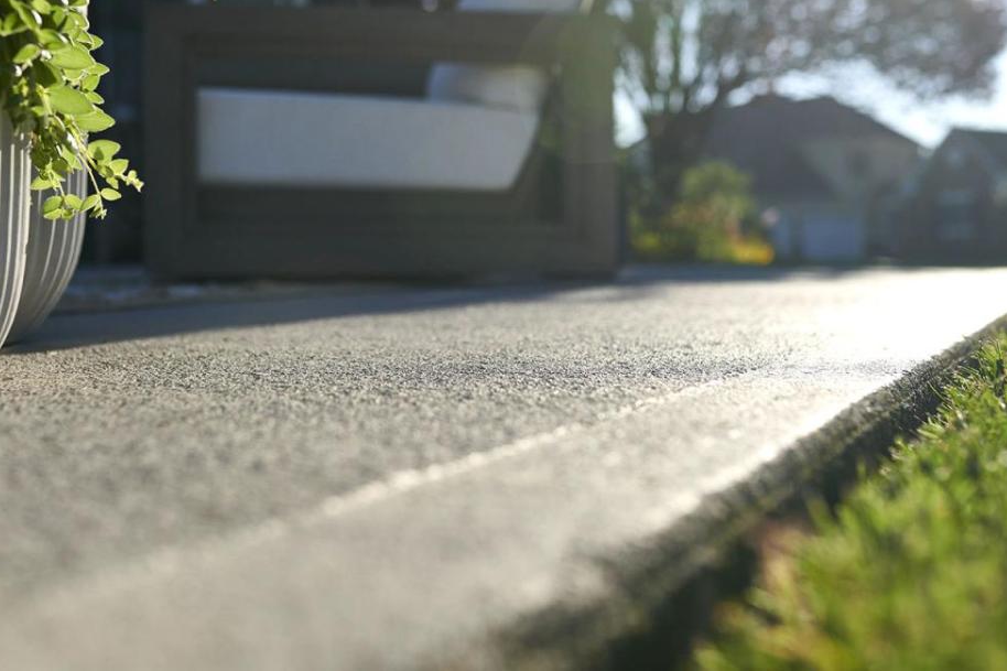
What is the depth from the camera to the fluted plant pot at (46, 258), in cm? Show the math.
Opposite edges: (83, 173), (5, 344)
Physical size across the line of sight ≈ 29.8 cm
Apparent size = √((83 - 5)² + (344 - 173)²) = 188 px
Focal length ≈ 1130 px
Depth = focal length · physical size / apparent size = 1130 · 29.8 / 188 = 179.1 cm
